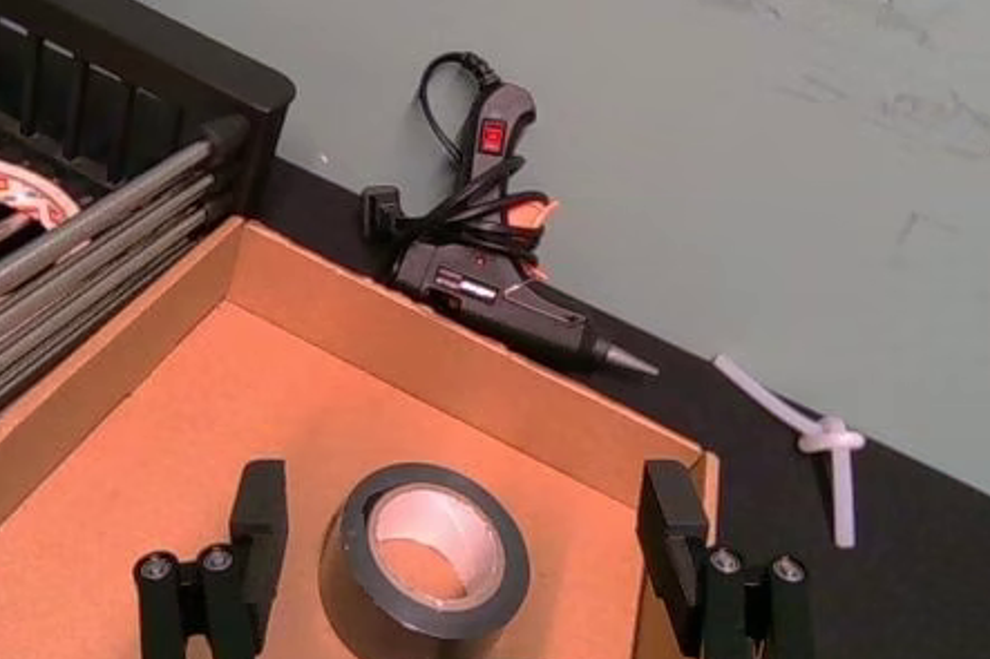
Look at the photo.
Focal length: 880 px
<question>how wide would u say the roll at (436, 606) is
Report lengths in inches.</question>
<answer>2.2</answer>
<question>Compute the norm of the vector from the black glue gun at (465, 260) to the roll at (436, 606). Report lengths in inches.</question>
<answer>6.5</answer>
